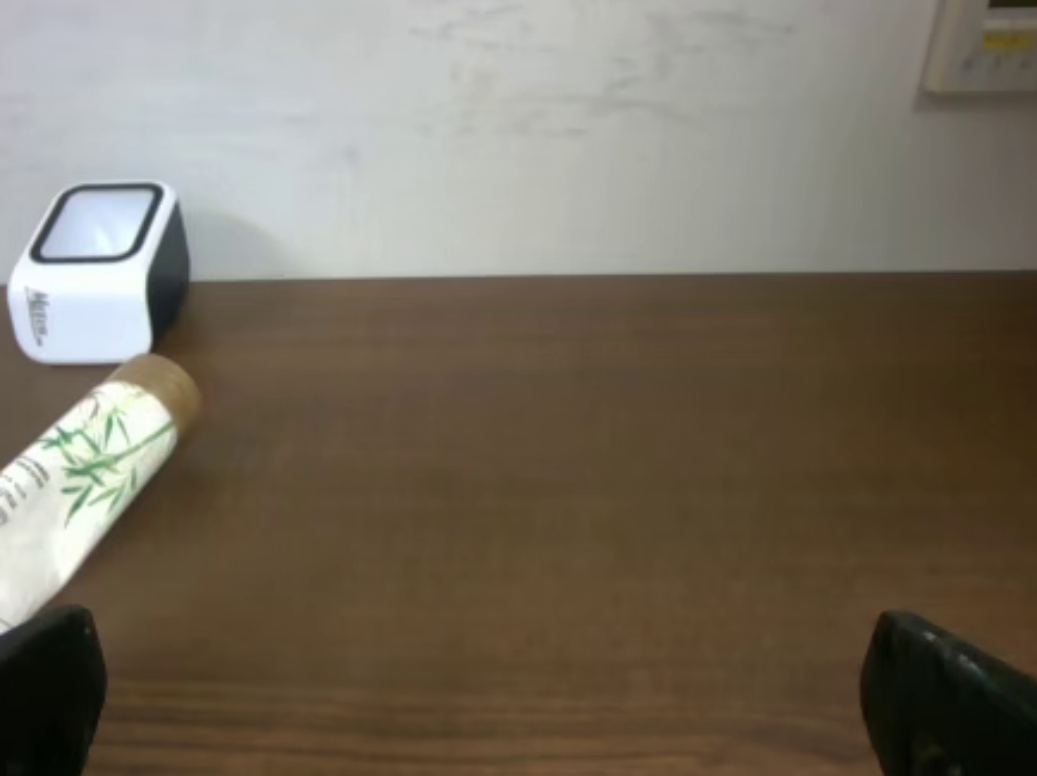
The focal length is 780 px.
**Question:** To move the white barcode scanner closer to the middle of the picture, which way would it have to go, left or right?
**Answer:** Right.

**Question:** Suppose the photo fades out column by column, beginning on the left. Is the white barcode scanner gone before the middle of the picture?
**Answer:** Yes.

